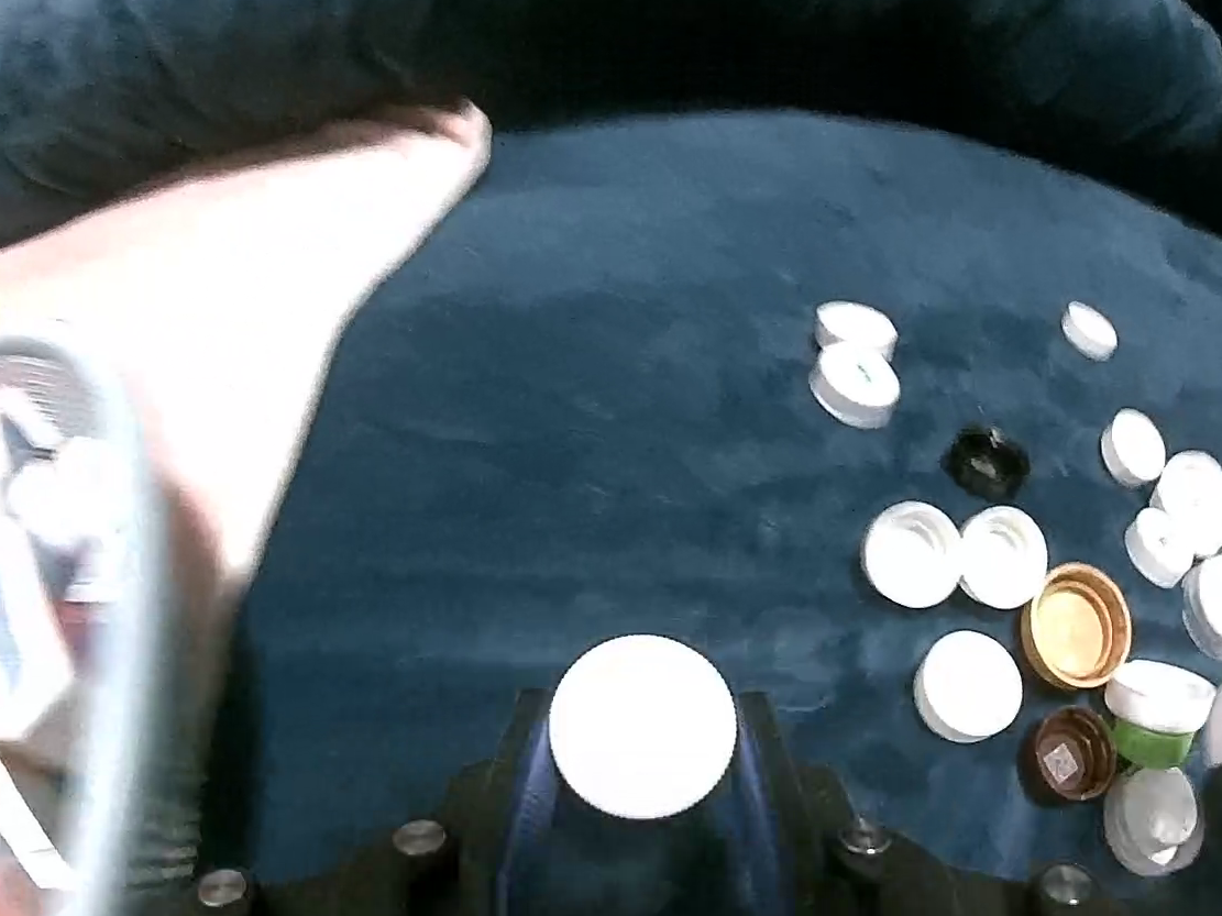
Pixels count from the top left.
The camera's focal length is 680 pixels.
For an observer way out past the white cap at [641, 727] and the black cap at [988, 460], facing the camera, which would be the background object, the black cap at [988, 460] or the white cap at [641, 727]? -> The white cap.
If the two were slid sideways, each keeping its distance from the camera, until they overlapped in the picture, which of the white cap at [641, 727] or the brown cap at [1074, 754] would be partly hidden? -> The brown cap.
If you removed whichever of the brown cap at [1074, 754] or the white cap at [641, 727] is further left in the image, which would remain? -> The brown cap.
If this image were shown on a transparent display and viewed from its front, is the black cap at [988, 460] to the right or left of the white cap at [641, 727]? -> Right.
For a grab at the centre of this view, which way should the robot correct to get the black cap at [988, 460], right or left? -> Right.
